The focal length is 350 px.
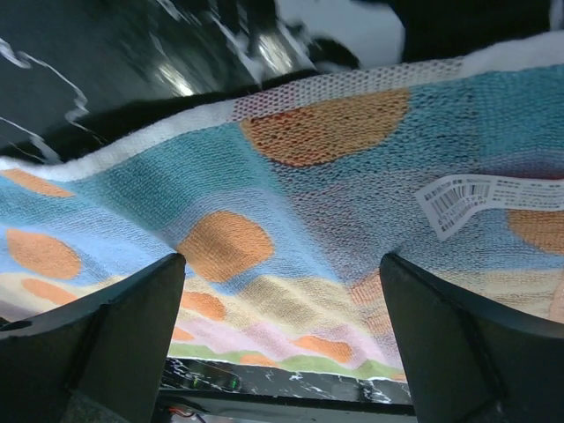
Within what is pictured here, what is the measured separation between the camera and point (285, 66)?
9.0cm

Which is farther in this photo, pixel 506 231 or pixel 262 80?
pixel 506 231

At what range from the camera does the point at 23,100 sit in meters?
0.117

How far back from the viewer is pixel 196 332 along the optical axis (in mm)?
280

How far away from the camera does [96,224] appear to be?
163 millimetres

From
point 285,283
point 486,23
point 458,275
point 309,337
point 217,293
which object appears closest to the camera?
point 486,23

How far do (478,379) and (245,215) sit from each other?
0.095 meters

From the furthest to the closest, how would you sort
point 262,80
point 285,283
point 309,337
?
point 309,337, point 285,283, point 262,80

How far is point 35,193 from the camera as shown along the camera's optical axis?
0.154m

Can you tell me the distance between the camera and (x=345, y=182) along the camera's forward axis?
0.114m

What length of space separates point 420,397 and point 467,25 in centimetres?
10.4

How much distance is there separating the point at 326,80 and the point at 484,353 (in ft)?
0.242

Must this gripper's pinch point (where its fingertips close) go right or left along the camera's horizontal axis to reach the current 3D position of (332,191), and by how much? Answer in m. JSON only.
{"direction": "right", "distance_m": 0.018}

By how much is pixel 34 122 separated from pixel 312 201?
0.345 feet

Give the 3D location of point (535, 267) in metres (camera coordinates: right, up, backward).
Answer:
(0.095, -0.020, -0.129)

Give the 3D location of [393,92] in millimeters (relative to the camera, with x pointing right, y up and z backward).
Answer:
(28, 31, -88)

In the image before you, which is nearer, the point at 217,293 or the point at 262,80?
the point at 262,80

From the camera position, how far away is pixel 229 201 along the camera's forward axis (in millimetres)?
135

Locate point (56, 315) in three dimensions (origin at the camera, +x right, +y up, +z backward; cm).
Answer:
(-5.6, -2.4, -8.3)

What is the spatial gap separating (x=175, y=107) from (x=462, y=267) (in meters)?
0.122

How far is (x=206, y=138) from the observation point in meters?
0.110

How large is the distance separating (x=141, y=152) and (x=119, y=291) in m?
0.048

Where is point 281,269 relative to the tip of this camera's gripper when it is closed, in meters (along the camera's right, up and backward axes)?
(0.000, -0.007, -0.020)

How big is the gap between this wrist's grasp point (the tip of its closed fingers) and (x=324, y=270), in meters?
0.024

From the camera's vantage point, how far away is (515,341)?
6.3cm

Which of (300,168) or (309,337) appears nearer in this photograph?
(300,168)

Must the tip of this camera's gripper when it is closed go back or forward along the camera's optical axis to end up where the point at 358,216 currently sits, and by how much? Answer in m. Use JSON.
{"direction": "back", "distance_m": 0.023}
